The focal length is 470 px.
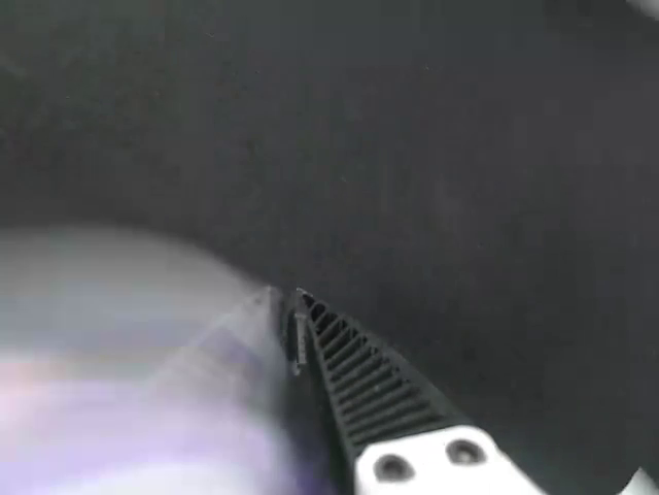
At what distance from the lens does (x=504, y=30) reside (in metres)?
0.20

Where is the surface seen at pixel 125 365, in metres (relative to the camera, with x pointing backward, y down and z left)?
(-0.145, 0.039, 0.062)

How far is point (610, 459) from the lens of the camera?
17.3 cm

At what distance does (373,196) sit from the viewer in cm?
17.5

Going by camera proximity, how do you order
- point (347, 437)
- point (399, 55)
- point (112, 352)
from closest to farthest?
point (347, 437) < point (112, 352) < point (399, 55)

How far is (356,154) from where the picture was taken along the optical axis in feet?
0.58

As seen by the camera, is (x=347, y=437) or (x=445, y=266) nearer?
(x=347, y=437)

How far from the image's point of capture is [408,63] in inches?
7.41

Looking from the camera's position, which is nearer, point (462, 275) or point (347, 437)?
point (347, 437)

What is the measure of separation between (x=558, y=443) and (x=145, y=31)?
0.21 m

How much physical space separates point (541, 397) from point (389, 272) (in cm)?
7.2

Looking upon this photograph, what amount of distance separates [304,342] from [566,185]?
0.454ft

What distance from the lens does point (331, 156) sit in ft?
0.57

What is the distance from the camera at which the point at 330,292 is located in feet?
0.54

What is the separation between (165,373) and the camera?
14.6 centimetres

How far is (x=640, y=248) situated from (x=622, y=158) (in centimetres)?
4.4

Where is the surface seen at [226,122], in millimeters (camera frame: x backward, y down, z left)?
(-169, -43, 36)

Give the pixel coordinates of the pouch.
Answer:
[125,413]
